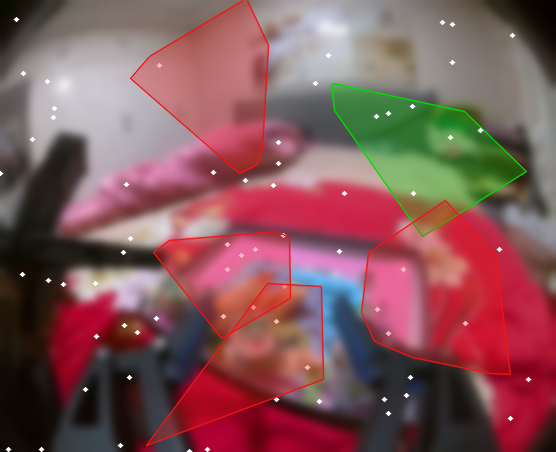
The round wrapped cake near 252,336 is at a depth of 151 millimeters.
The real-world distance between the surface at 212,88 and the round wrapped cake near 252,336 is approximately 3096 millimeters.
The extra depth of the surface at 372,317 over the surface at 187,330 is 120 millimeters.
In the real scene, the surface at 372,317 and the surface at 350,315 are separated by 140 millimeters, point to point.
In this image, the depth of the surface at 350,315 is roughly 91 millimeters.
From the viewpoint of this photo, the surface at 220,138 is 755 millimeters away.
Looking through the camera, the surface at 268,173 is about 917 millimeters away.
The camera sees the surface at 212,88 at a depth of 2224 millimeters.
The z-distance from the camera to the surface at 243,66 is 1937 millimeters.
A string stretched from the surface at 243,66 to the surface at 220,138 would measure 2121 millimeters.
